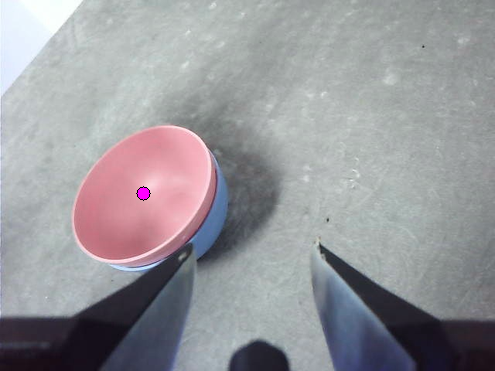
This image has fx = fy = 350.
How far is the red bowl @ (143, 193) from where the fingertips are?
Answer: ~0.313 meters
